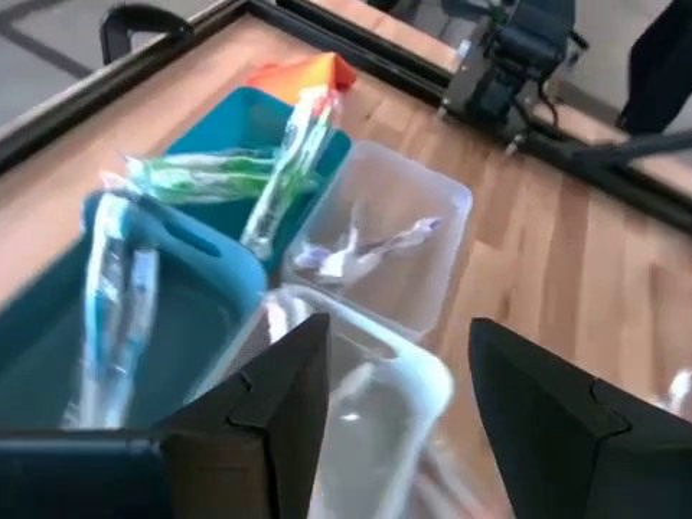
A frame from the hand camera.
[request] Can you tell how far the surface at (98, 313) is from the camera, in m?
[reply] 0.307
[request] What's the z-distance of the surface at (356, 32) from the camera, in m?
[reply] 0.679
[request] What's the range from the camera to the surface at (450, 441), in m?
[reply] 0.368
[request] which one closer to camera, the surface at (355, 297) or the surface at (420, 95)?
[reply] surface at (355, 297)
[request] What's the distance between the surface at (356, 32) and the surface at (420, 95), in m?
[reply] 0.138
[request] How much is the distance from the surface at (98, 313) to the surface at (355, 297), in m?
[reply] 0.206
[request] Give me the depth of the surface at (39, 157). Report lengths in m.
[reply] 0.427
